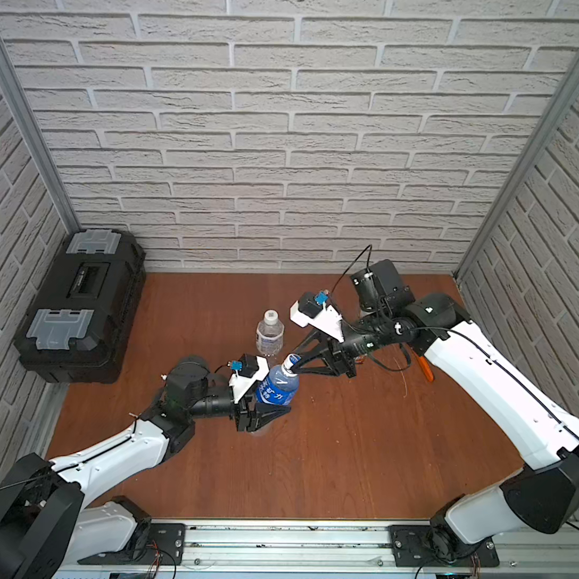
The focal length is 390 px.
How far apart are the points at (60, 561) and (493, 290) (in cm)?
117.9
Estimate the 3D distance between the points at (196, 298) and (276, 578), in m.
0.727
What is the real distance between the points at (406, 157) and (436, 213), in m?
0.214
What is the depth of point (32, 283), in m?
0.945
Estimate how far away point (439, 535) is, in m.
0.659
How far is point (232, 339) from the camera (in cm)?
107.4
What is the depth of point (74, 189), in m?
1.038
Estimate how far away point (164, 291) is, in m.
1.190
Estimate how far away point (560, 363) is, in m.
0.859
